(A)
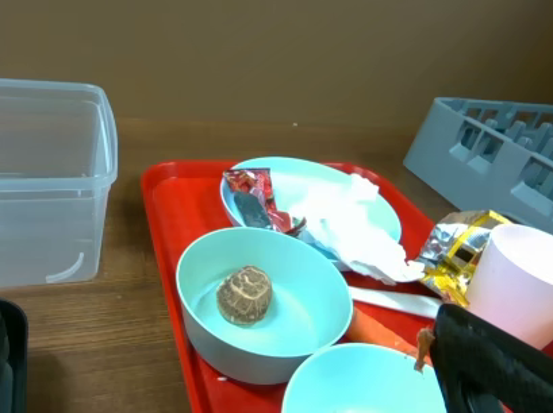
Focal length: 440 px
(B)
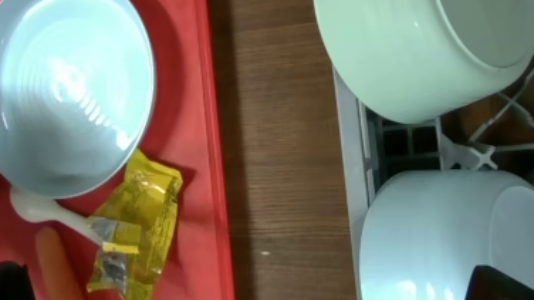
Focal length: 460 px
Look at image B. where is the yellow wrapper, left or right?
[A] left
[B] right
A
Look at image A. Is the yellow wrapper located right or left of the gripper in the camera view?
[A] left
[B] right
B
